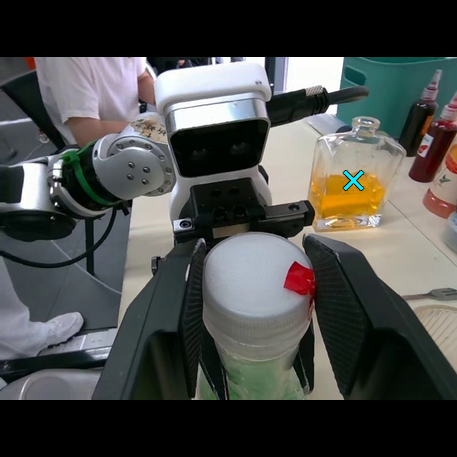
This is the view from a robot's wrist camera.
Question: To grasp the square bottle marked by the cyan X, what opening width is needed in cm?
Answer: I'd estimate 9.8 centimetres.

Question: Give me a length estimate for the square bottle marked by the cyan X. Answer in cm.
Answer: I make the square bottle marked by the cyan X about 14.4 centimetres.

